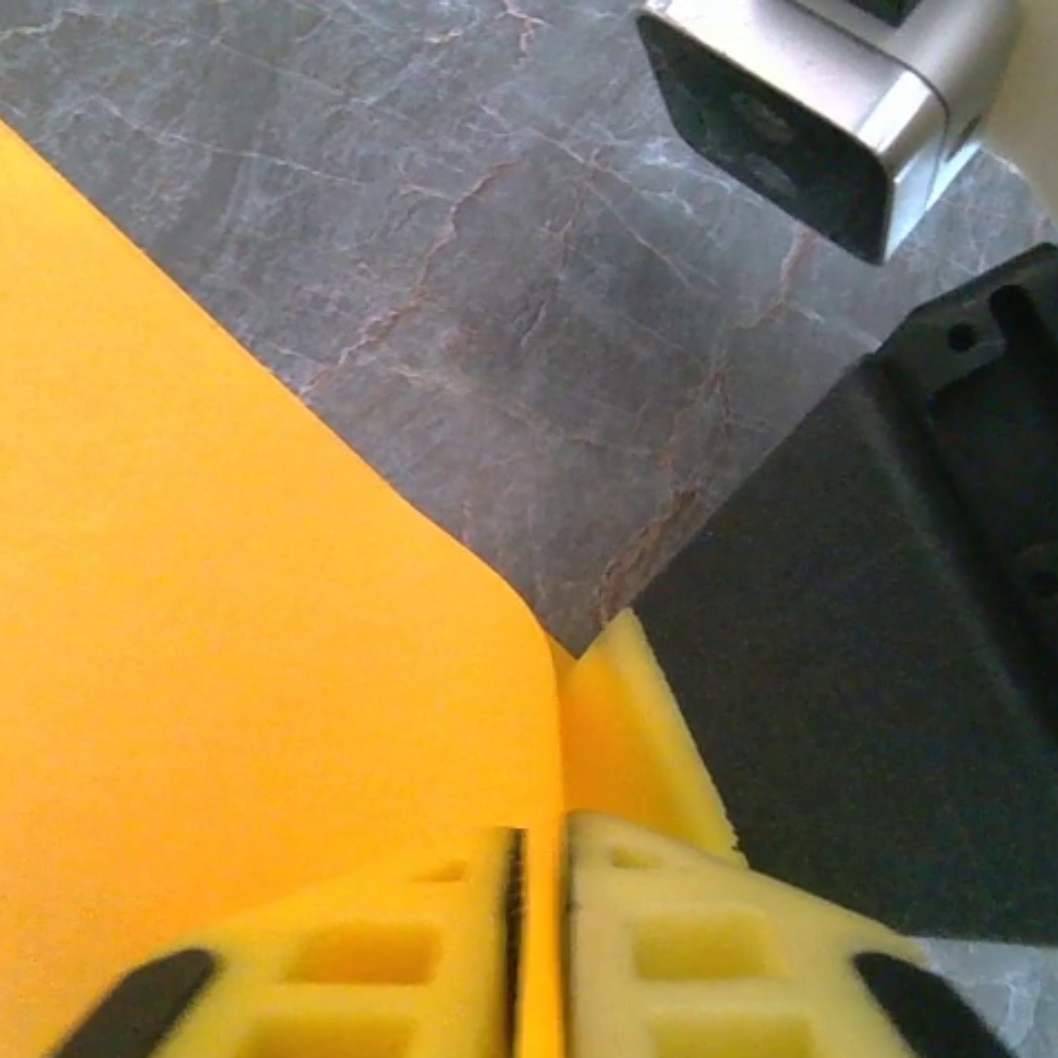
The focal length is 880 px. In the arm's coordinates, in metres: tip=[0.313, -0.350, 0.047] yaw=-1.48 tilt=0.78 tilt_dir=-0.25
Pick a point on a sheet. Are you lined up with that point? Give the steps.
Sheet: at (112, 580)
Spot straight below the gripper: (470, 844)
Gap right in the picture ~ -0.050 m
Gap up in the picture ~ 0.035 m
Picture right, in the arm's axes = (cos(yaw), sin(yaw)) = (cos(-1.48), sin(-1.48)) = (0.091, -0.996)
Picture up, in the arm's axes = (-sin(yaw), cos(yaw)) = (0.996, 0.091)
Move = gap right * picture right + gap up * picture up = -0.050 * (0.091, -0.996) + 0.035 * (0.996, 0.091) = (0.030, 0.053) m
Goal = tip + move = (0.313, -0.350) + (0.030, 0.053) = (0.343, -0.297) m
Length of the move = sqrt(0.030**2 + 0.053**2) = 0.061 m
Lined up (within 0.02 m)? 0.061 >= 0.02, so no
